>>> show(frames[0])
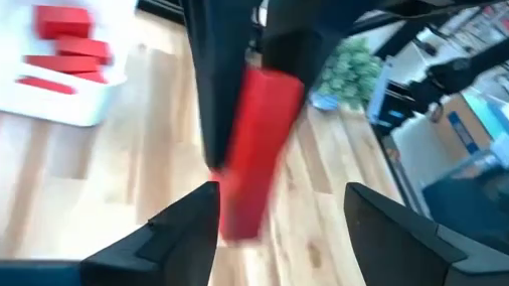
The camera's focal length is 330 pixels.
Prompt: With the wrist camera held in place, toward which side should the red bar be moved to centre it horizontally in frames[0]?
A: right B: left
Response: A

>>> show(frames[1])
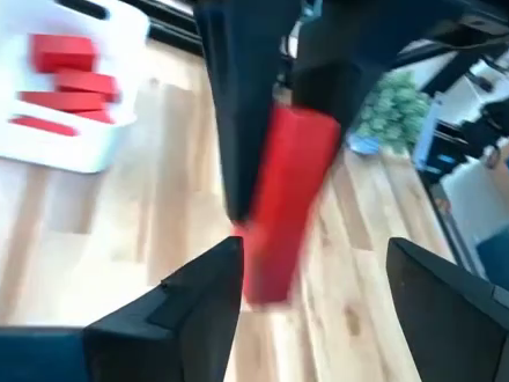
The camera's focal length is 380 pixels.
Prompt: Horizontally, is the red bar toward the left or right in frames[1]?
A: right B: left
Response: B

